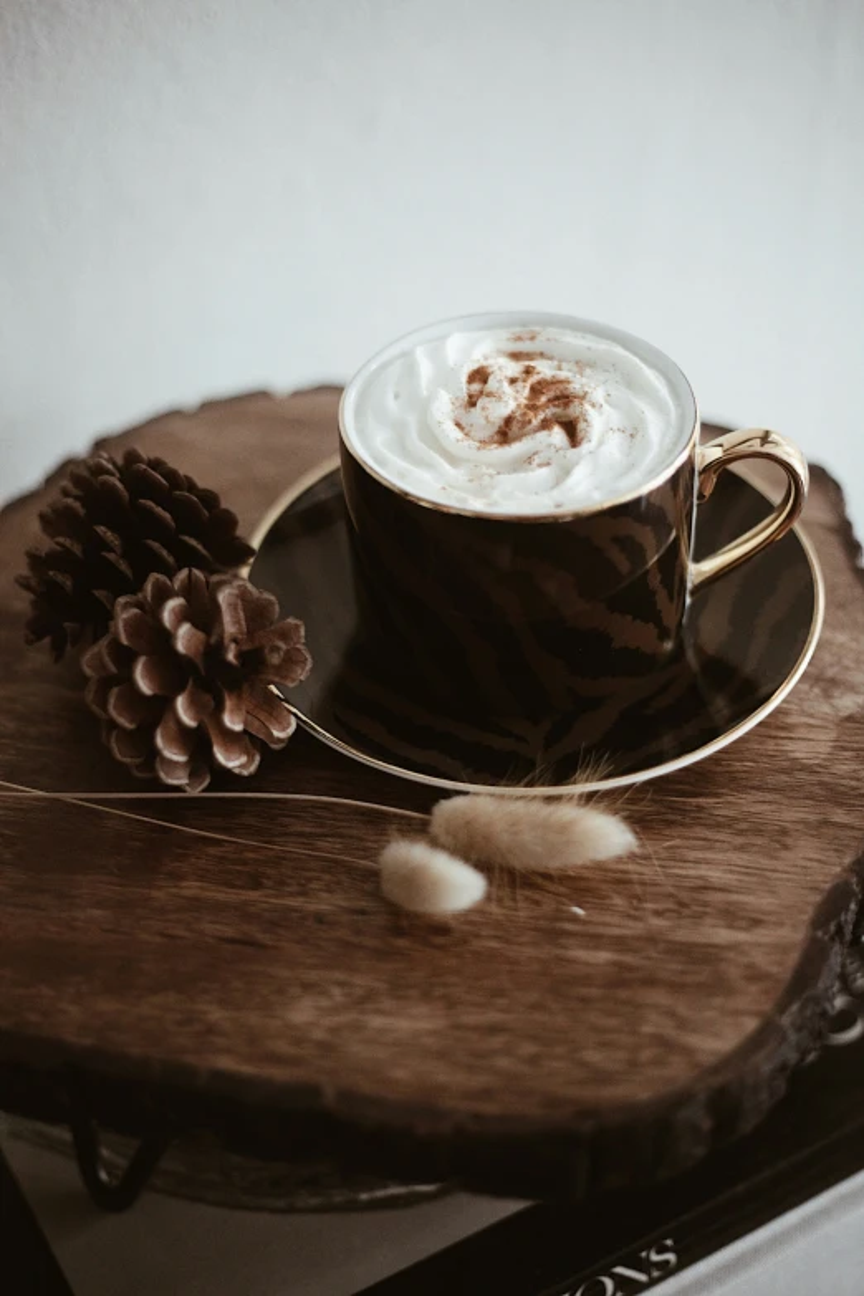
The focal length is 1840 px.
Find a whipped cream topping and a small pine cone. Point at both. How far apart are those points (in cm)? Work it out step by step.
Whipped cream topping: at (515, 421), depth ≈ 45.3 cm
Small pine cone: at (120, 542), depth ≈ 47.9 cm
Difference across the image ≈ 10.6 cm
Depth difference = 47.9 − 45.3 = 2.6 cm
Distance = √(difference across the image² + depth difference²) = √(10.6² + 2.6²) = 10.9 cm
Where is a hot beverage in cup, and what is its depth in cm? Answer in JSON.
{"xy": [533, 510], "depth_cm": 42.8}
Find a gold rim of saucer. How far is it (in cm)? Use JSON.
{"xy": [556, 788], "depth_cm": 43.4}
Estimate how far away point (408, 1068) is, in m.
0.394
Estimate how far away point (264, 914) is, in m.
0.429
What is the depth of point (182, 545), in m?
0.488
